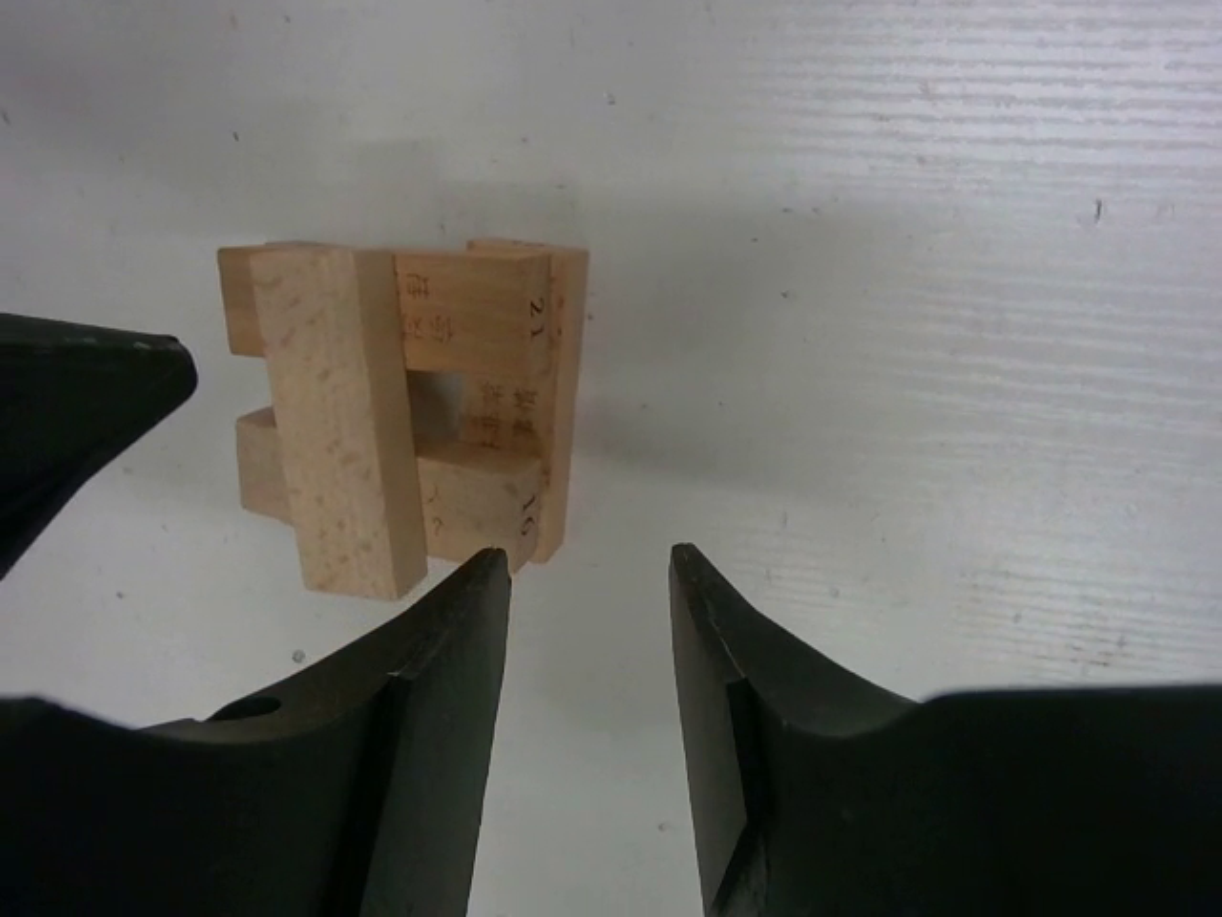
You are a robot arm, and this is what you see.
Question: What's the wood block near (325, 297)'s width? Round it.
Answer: 1 inch or so.

